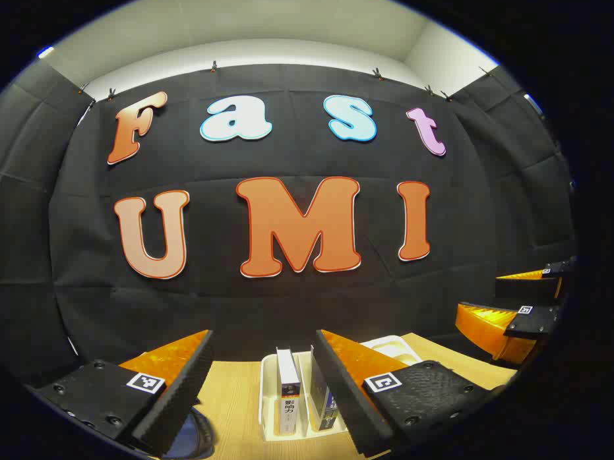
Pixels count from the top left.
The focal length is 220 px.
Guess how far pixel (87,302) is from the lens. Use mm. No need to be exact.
407 mm

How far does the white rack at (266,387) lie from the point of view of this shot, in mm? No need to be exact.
339 mm

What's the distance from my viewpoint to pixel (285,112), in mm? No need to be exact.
625 mm

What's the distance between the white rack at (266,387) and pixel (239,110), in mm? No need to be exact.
918 mm

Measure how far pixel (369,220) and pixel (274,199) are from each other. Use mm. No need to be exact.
312 mm

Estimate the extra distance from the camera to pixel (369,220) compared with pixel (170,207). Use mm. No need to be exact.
117 mm

